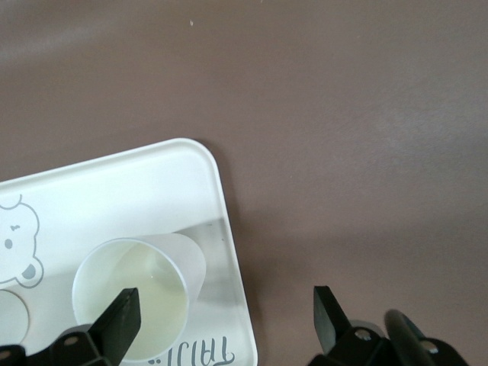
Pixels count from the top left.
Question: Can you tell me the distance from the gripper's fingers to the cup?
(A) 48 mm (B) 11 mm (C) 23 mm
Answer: (A) 48 mm

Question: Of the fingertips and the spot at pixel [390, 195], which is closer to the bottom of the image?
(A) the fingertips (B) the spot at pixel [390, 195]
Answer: (A) the fingertips

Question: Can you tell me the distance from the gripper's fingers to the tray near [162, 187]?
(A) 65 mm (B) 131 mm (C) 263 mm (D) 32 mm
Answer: (B) 131 mm

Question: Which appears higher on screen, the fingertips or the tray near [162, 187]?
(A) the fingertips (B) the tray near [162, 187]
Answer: (B) the tray near [162, 187]

